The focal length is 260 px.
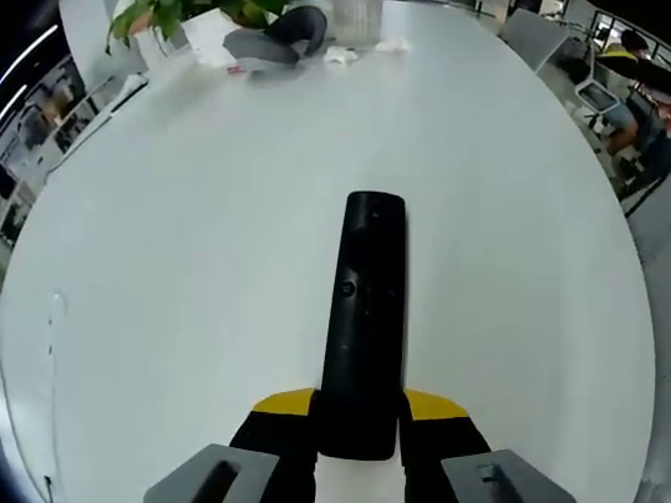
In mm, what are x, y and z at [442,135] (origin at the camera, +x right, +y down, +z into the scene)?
(96, -109, 211)

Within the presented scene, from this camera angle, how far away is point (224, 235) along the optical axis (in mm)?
178

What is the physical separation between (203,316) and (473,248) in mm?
181

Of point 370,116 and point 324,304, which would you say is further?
point 370,116

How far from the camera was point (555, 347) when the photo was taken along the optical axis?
11.6 cm

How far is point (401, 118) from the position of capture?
22.6 centimetres

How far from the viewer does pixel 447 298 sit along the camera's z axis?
0.142 metres

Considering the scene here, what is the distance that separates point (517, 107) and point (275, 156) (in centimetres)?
30.1

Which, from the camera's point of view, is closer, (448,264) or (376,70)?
(448,264)

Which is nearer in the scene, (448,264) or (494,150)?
(448,264)

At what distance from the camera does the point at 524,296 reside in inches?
5.35

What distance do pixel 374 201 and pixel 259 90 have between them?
25.6 centimetres

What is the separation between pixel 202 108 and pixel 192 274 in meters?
0.250

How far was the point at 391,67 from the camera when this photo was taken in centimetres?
28.9

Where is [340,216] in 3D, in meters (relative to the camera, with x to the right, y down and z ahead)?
(0.003, -0.024, 0.176)

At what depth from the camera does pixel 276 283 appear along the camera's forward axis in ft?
0.516

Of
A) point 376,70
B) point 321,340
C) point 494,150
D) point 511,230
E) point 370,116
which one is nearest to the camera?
point 321,340

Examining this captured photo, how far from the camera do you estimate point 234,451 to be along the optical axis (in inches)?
2.20

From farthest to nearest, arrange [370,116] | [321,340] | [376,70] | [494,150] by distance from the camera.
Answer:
[376,70] → [370,116] → [494,150] → [321,340]

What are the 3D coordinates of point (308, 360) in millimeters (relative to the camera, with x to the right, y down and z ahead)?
(-16, 59, 134)

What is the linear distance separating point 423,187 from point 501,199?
6.4 centimetres

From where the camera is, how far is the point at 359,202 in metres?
0.149

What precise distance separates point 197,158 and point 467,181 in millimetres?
250
